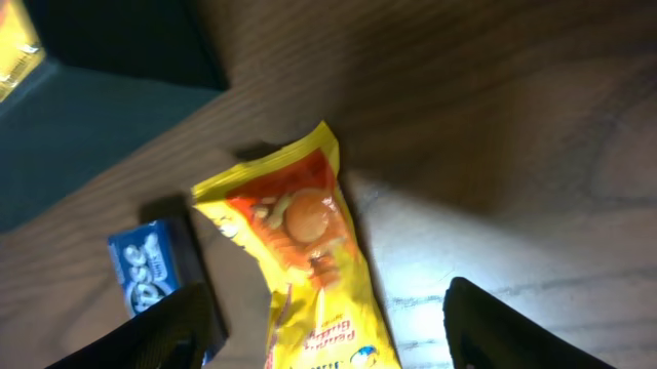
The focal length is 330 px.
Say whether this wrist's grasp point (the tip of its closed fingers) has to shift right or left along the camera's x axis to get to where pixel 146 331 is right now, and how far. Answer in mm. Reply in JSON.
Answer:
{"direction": "left", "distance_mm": 35}

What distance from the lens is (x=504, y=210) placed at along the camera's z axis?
128 mm

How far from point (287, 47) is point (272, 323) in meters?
0.12

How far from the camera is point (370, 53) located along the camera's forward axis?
137mm

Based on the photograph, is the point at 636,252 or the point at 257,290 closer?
the point at 636,252

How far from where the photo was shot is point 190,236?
18.2 cm

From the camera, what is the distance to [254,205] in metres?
0.13

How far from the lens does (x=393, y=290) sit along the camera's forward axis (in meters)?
0.15

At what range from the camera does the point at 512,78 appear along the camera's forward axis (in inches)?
4.76

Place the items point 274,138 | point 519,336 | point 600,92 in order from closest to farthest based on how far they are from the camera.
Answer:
point 519,336
point 600,92
point 274,138

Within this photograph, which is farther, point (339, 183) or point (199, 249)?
point (199, 249)

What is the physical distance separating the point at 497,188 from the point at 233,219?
10.5 centimetres

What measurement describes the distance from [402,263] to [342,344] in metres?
0.04

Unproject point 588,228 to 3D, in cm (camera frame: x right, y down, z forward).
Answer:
(9.6, 1.6, 12.0)

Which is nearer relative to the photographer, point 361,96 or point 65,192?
point 361,96

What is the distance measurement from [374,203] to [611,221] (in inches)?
3.37

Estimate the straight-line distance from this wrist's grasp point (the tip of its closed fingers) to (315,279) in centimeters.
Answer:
3.3

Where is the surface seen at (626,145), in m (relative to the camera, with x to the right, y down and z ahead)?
(0.103, -0.013, 0.113)

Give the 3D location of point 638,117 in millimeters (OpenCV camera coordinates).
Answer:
(105, -22, 111)

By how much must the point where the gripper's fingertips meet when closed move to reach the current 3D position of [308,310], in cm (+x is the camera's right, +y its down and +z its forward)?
(-0.7, 1.7, 4.0)

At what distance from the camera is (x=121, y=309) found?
211 millimetres

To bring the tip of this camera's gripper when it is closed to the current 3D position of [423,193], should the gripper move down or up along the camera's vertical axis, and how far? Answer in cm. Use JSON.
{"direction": "up", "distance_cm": 3.1}

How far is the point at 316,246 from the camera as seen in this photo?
0.417 feet

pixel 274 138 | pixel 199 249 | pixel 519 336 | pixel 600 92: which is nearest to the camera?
pixel 519 336

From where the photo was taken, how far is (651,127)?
0.11m

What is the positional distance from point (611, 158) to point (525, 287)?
56mm
